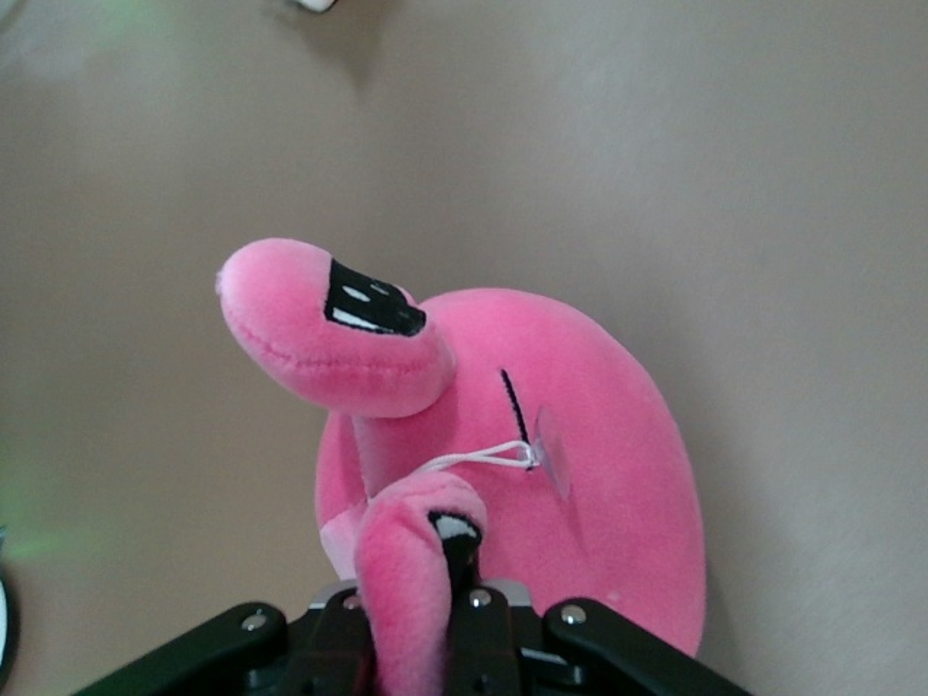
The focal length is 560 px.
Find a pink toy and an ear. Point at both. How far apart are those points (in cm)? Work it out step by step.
Pink toy: at (495, 419), depth ≈ 20.1 cm
Ear: at (334, 332), depth ≈ 15.5 cm
Gap across the image ≈ 5.5 cm
Depth gap = 20.1 − 15.5 = 4.6 cm
Total distance = √(gap across the image² + depth gap²) = √(5.5² + 4.6²) = 7.2 cm
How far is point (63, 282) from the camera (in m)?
0.57
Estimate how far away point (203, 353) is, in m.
0.47
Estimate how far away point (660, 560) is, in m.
0.18
